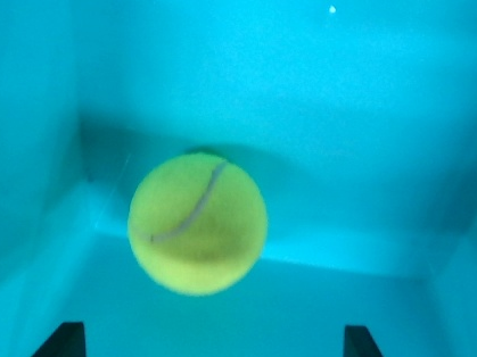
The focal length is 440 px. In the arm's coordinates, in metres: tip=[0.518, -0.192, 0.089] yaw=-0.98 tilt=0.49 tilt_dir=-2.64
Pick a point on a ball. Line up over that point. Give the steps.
Ball: pixel (197, 215)
Going straight down, the gripper lands at: (226, 262)
Error right in the picture ≈ -0.012 m
Error up in the picture ≈ 0.019 m
Picture right, in the arm's axes = (cos(yaw), sin(yaw)) = (cos(-0.98), sin(-0.98)) = (0.557, -0.830)
Picture up, in the arm's axes = (-sin(yaw), cos(yaw)) = (0.830, 0.557)
Move = error right * picture right + error up * picture up = -0.012 * (0.557, -0.830) + 0.019 * (0.830, 0.557) = (0.009, 0.021) m
Goal = tip + move = (0.518, -0.192) + (0.009, 0.021) = (0.527, -0.171) m
Distance to move = sqrt(0.009^2 + 0.021^2) = 0.023 m
Lined up to begin with (within 0.02 m)? 0.023 >= 0.02, so no
